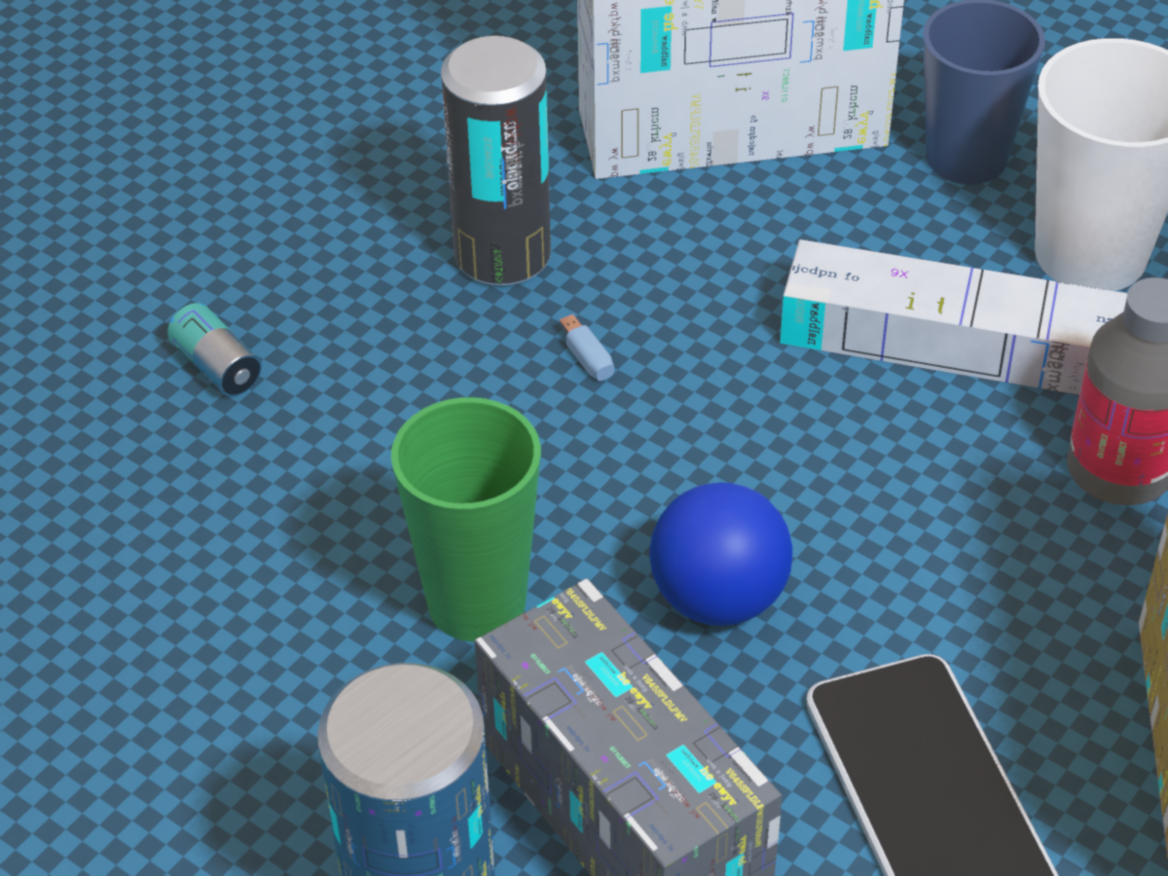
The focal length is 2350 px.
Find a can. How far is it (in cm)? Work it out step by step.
Location: (407, 775)
Opposite edges: (324, 778), (485, 766)
Apparent span = sqrt((485 - 324)**2 + (778 - 766)**2) = 161 px
Actual span ~ 6.4 cm
Depth = focal length * actual span / apparent span = 2350 * 6.4 / 161 = 93.4 cm
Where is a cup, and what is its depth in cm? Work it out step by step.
Location: (469, 537)
Opposite edges: (410, 533), (535, 501)
Apparent span = sqrt((535 - 410)**2 + (533 - 501)**2) = 129 px
Actual span ~ 5.9 cm
Depth = focal length * actual span / apparent span = 2350 * 5.9 / 129 = 107.5 cm
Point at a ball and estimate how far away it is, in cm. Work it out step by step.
Location: (720, 554)
Opposite edges: (715, 624), (727, 483)
Apparent span = sqrt((727 - 715)**2 + (624 - 483)**2) = 142 px
Actual span ~ 6.5 cm
Depth = focal length * actual span / apparent span = 2350 * 6.5 / 142 = 107.6 cm
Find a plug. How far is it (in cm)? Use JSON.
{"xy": [587, 348], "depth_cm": 122.3}
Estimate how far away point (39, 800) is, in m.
1.05
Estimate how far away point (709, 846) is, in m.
0.95
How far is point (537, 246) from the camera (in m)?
1.26
